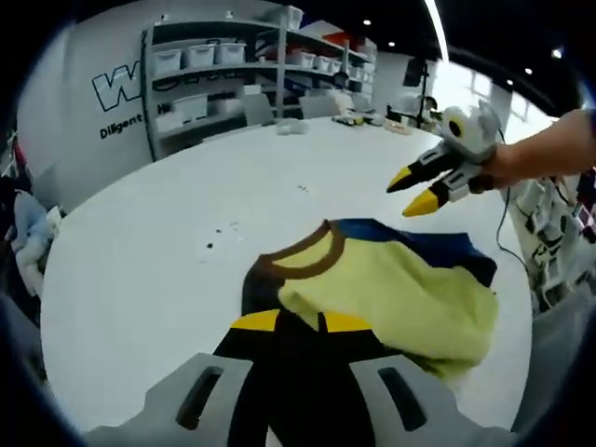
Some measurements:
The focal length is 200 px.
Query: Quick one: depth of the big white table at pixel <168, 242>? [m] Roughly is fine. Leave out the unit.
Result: 0.28
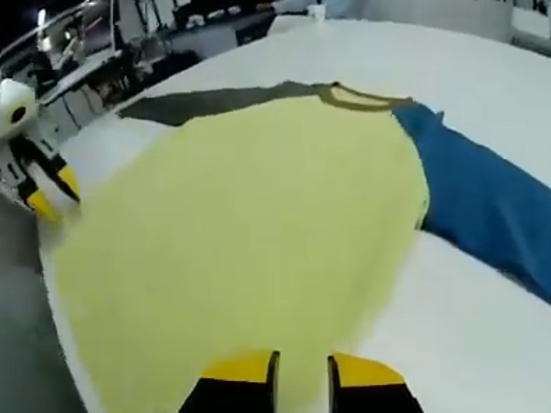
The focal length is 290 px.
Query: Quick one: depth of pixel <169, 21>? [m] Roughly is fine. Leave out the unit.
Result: 4.81
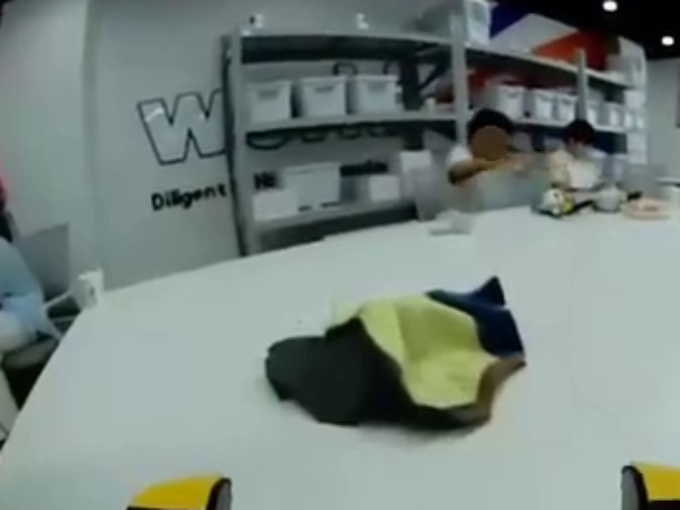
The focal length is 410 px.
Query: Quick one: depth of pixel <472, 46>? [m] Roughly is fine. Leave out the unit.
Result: 2.59
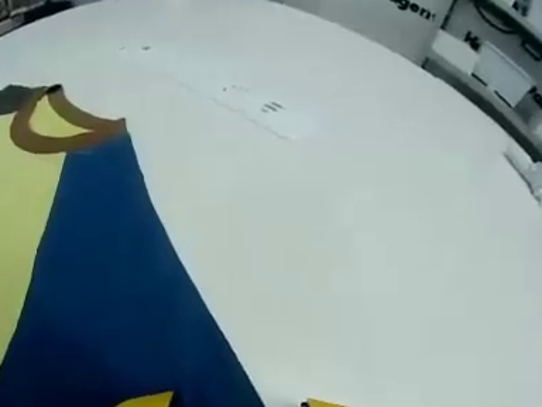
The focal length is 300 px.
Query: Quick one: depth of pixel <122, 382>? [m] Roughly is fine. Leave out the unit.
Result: 0.10
